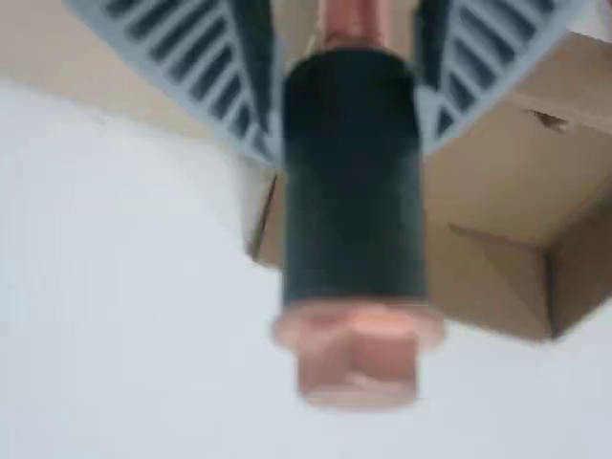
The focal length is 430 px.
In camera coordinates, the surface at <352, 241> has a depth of ten centimetres.
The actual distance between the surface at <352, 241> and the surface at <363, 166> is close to two centimetres.
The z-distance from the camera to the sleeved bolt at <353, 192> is ten centimetres.
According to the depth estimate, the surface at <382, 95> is eleven centimetres from the camera.
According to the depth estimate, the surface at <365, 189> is ten centimetres from the camera.
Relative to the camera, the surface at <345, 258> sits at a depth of ten centimetres.
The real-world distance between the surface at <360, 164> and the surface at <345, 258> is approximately two centimetres.
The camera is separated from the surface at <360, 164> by ten centimetres.
